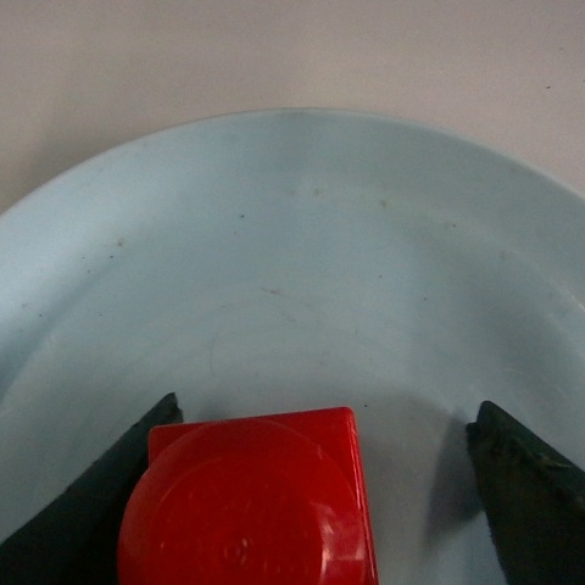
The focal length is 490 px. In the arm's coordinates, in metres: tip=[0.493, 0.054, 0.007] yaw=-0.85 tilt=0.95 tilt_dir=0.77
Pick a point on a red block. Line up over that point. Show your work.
Red block: at (248, 506)
Spot straight below the gripper: (325, 415)
Gap right in the picture ≈ -0.011 m
Gap up in the picture ≈ -0.020 m
Picture right, in the arm's axes = (cos(yaw), sin(yaw)) = (cos(-0.85), sin(-0.85)) = (0.660, -0.751)
Picture up, in the arm's axes = (-sin(yaw), cos(yaw)) = (0.751, 0.660)
Move = gap right · picture right + gap up · picture up = -0.011 · (0.660, -0.751) + (-0.020) · (0.751, 0.660) = (-0.022, -0.005) m
Target = tip + move = (0.493, 0.054) + (-0.022, -0.005) = (0.471, 0.049) m
Length of the move = √((-0.022)² + (-0.005)²) = 0.023 m
Lined up to begin with (within 0.02 m)? 0.023 ≥ 0.02, so no
